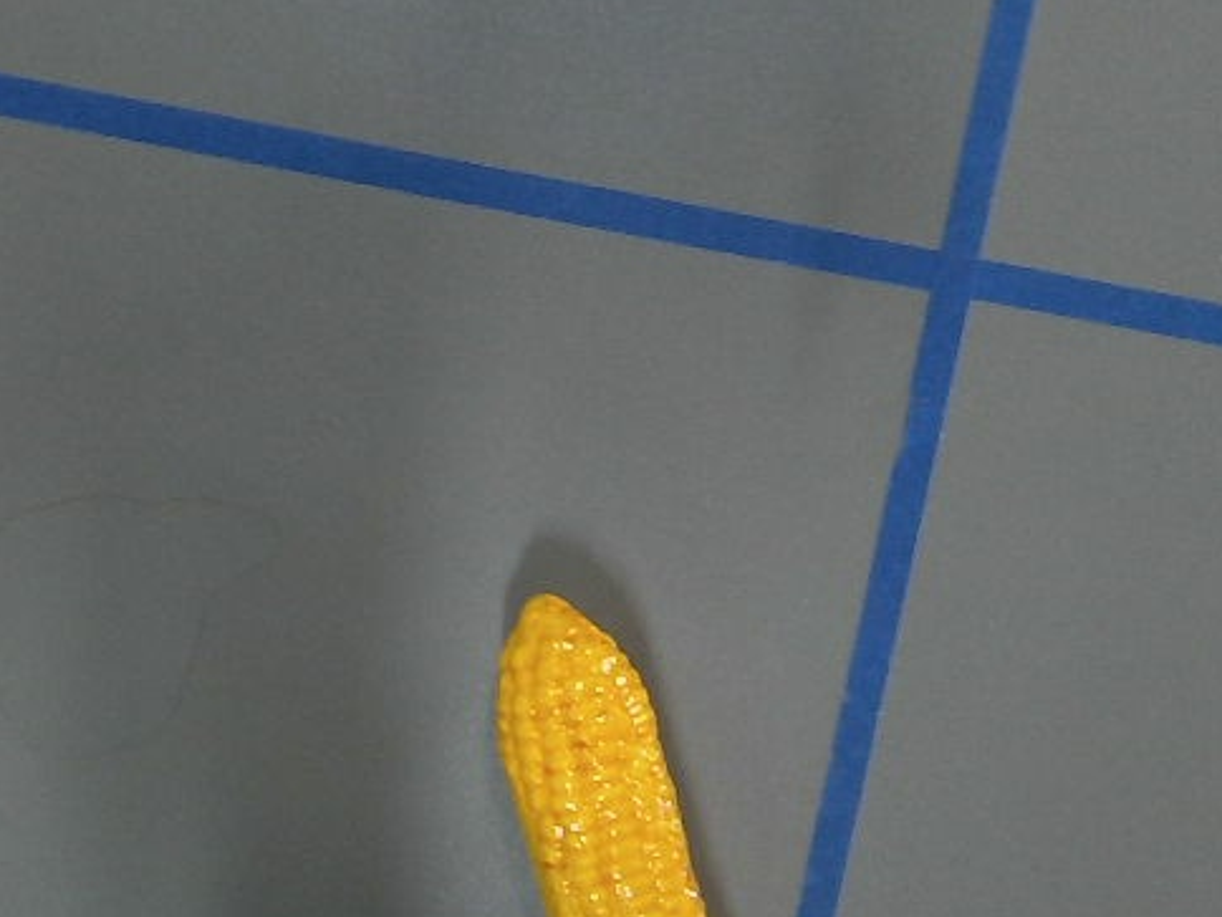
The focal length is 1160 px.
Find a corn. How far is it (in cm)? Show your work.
Pixel: (597, 802)
Edges: (531, 854), (678, 808)
Size in pixels = sqrt((678 - 531)^2 + (854 - 808)^2) = 154 px
True size ≈ 3.5 cm
Distance = focal length * true size / size in pixels = 1160 * 3.5 / 154 = 26.4 cm
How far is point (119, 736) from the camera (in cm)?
29.1
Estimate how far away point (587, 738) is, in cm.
26.0
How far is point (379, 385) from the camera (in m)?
0.280
